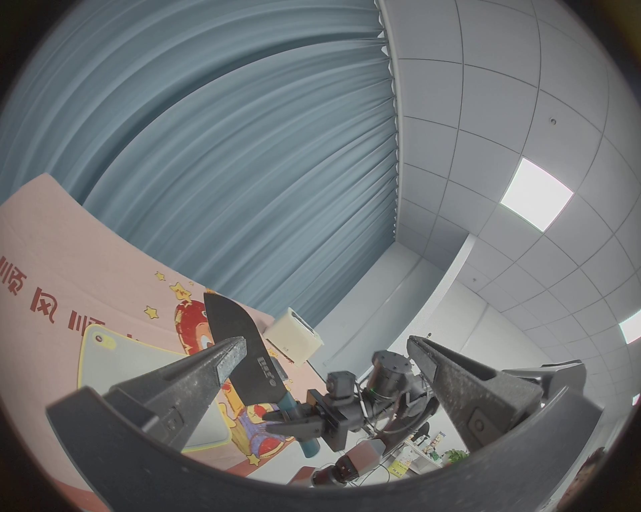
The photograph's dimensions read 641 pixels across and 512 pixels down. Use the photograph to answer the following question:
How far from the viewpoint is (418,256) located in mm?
3166

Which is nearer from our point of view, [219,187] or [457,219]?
[219,187]

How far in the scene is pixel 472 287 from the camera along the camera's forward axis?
2385mm

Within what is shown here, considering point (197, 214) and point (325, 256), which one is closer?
point (197, 214)

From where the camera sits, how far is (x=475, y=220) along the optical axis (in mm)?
1641

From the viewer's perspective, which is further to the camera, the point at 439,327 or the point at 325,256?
the point at 439,327

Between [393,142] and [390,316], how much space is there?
266.2 cm

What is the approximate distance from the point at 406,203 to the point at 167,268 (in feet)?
9.343

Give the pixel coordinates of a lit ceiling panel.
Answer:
(536, 193)

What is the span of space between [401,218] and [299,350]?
2.794 metres

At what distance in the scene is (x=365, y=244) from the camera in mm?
2599

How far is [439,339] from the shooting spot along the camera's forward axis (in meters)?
2.279

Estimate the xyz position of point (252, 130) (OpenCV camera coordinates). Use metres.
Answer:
(-0.395, -0.731, 0.837)

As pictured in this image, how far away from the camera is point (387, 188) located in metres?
2.150

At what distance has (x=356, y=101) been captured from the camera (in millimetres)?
1113

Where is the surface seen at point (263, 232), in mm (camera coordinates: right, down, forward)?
(-432, -176, 1296)

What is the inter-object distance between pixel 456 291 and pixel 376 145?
8.931ft

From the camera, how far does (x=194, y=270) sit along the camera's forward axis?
3.399ft
